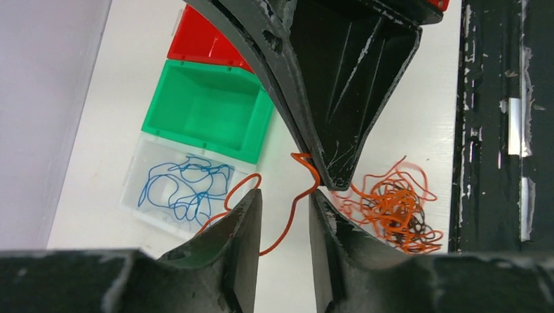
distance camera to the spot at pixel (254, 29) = 0.104 meters.
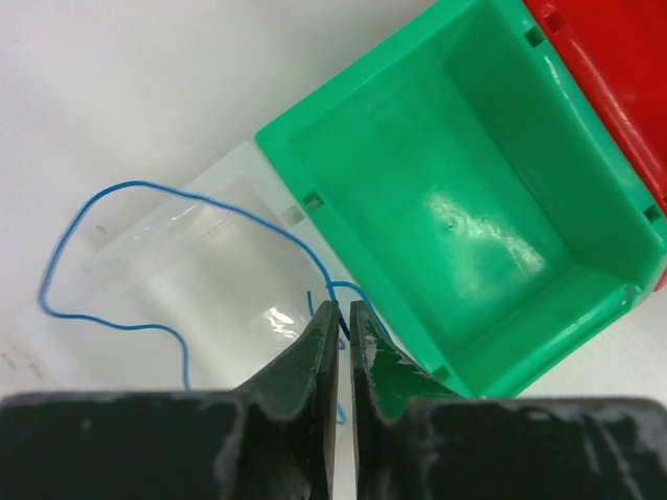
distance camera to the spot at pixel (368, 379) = 0.082 meters.
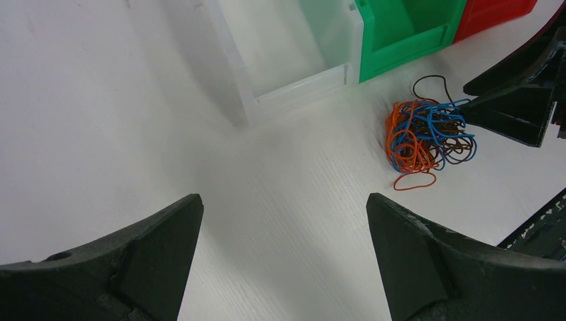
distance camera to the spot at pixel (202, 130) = 0.291 meters.
